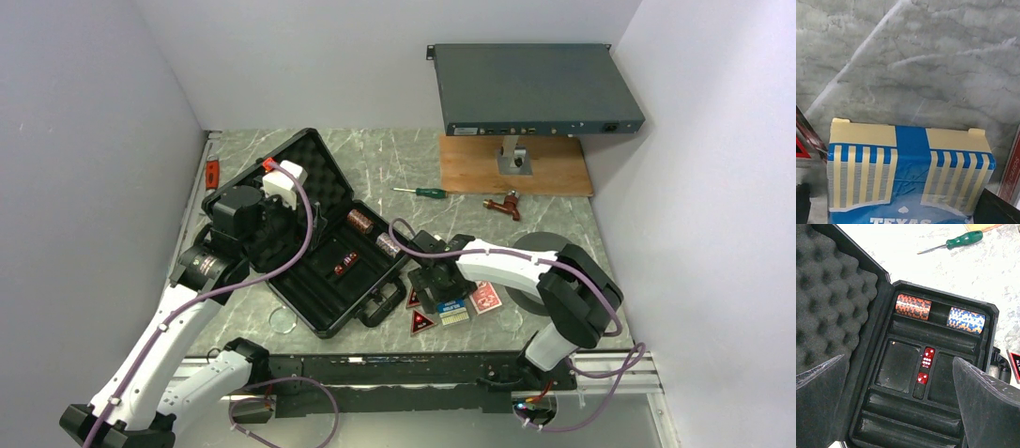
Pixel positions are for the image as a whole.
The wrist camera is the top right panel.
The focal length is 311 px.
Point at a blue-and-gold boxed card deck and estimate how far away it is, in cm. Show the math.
Location: (906, 205)
Edges: (827, 198), (971, 209)
Span in the image = √((971 - 827)² + (209 - 198)²) = 144 px
True span ≈ 6.3 cm
Distance from the camera = focal length · true span / span in the image = 311 · 6.3 / 144 = 13.6 cm
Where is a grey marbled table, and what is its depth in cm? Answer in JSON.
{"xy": [992, 48], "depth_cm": 11.3}
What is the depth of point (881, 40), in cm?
10.8
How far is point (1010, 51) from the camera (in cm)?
11.5
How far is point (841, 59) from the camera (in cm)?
11.2
